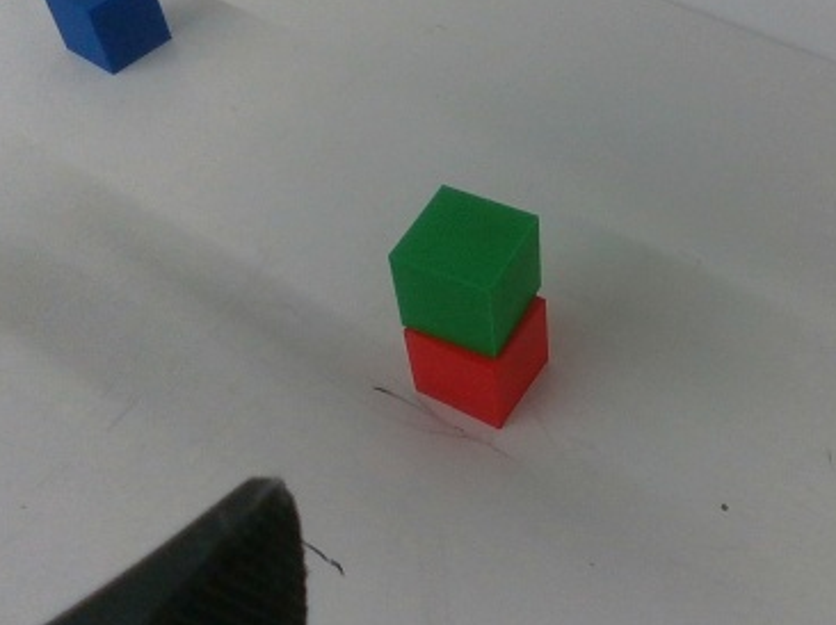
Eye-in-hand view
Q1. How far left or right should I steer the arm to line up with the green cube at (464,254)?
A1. left: 5.2 cm

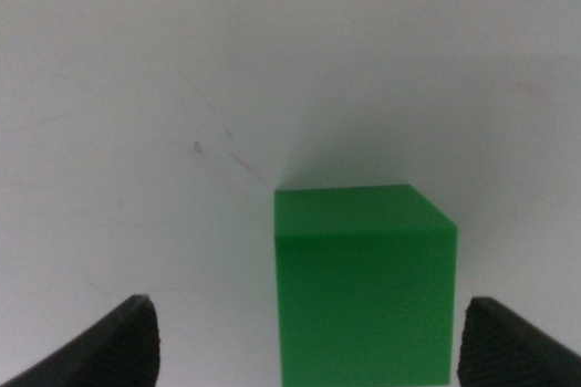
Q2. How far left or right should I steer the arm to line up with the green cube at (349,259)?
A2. right: 1.1 cm

